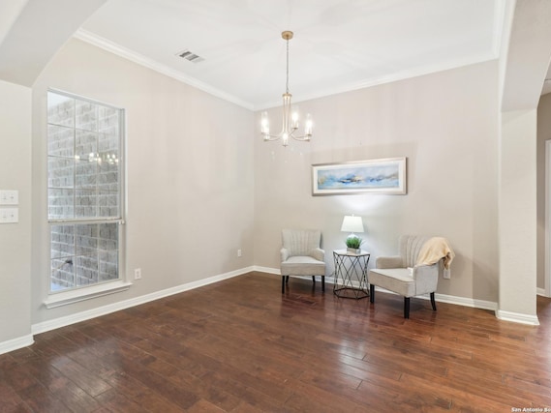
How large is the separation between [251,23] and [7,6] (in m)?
1.88

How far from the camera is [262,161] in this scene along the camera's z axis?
5.35m

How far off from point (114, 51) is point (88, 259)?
7.85ft

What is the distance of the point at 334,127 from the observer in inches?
178

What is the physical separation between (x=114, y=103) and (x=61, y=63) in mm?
578

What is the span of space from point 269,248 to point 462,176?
318cm

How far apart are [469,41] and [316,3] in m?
1.84

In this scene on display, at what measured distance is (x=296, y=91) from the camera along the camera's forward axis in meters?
4.69

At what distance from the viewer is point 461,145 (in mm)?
3550

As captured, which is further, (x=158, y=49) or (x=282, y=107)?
(x=282, y=107)

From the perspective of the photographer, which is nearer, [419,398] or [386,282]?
[419,398]

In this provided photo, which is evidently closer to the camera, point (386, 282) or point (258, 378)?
point (258, 378)

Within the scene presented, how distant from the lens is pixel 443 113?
3658 mm

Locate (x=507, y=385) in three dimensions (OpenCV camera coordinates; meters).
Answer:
(1.62, 1.25, 1.99)

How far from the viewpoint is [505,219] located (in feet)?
10.1

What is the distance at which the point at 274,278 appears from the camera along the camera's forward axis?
4.96 metres

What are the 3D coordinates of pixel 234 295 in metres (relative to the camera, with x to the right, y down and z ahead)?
(-0.55, 1.22, 4.04)

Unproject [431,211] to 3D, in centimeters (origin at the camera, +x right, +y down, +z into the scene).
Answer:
(203, 6, 374)

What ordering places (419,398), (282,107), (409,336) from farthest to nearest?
(282,107)
(409,336)
(419,398)

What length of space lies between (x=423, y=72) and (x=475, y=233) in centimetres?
217

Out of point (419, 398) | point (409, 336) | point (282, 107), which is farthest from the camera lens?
point (282, 107)

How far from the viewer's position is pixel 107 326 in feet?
10.1

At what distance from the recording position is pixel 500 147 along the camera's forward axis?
3134 millimetres
